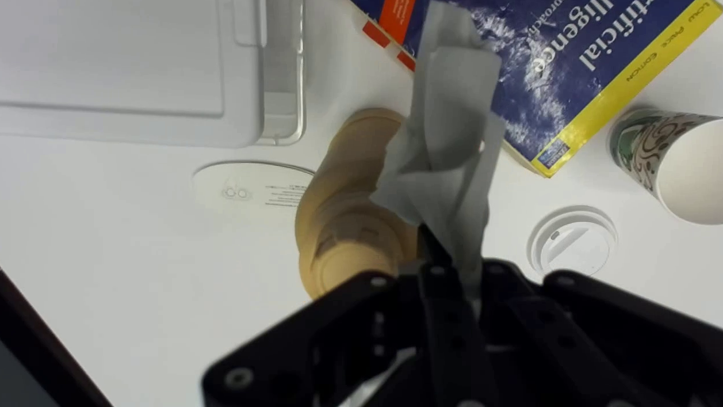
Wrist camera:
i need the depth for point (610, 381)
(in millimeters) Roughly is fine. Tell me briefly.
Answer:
I'd say 74 millimetres.
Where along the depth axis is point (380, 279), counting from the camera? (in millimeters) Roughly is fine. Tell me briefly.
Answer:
Somewhere near 120 millimetres.
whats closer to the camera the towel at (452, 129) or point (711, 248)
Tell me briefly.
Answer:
The towel at (452, 129) is nearer.
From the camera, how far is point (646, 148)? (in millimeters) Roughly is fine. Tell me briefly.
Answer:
I'd say 332 millimetres.
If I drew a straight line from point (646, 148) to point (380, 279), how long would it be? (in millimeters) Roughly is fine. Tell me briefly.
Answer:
Approximately 312 millimetres.
